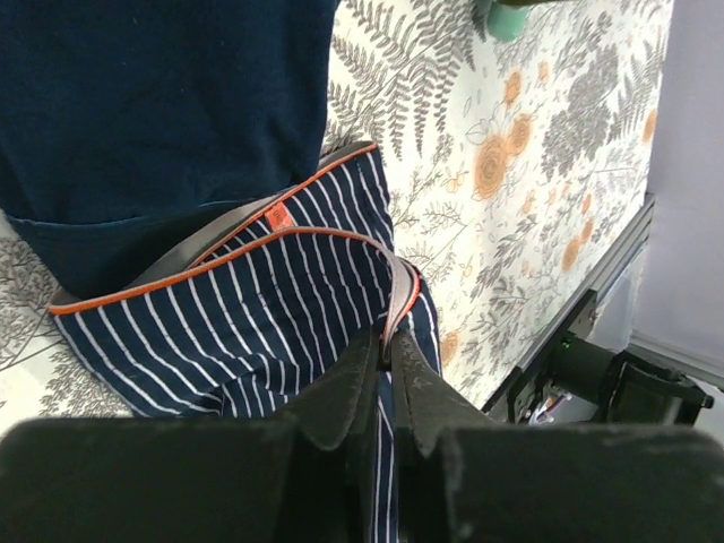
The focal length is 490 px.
Q1. Of the two, pixel (618, 238) and pixel (184, 155), which is closest to the camera?
A1. pixel (184, 155)

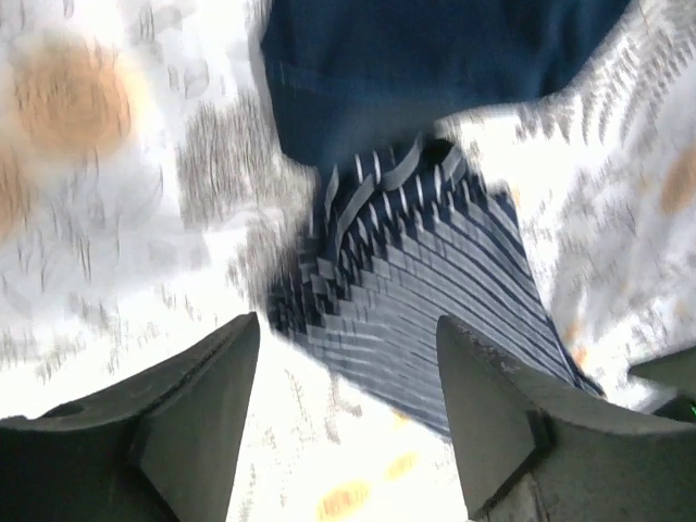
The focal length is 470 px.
Q2. Of the two, pixel (103, 260) and pixel (426, 58), which is closest to the camera?
A2. pixel (426, 58)

